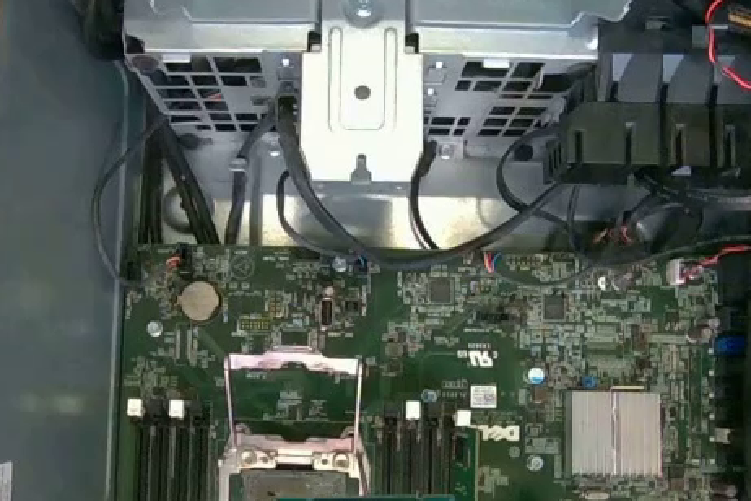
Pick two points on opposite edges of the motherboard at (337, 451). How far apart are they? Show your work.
True size: about 30.4 cm
Endpoints: (119, 444), (723, 464)
Apparent size = sqrt((723 - 119)^2 + (464 - 444)^2) = 604 px
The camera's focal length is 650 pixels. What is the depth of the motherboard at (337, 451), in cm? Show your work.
Depth = focal length * true size / apparent size = 650 * 30.4 / 604 = 32.7 cm
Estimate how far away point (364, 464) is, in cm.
32.1
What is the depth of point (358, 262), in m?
0.33
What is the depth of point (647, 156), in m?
0.26
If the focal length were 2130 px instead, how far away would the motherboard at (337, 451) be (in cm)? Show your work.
Depth = focal length * true size / apparent size = 2130 * 30.4 / 604 = 107.2 cm
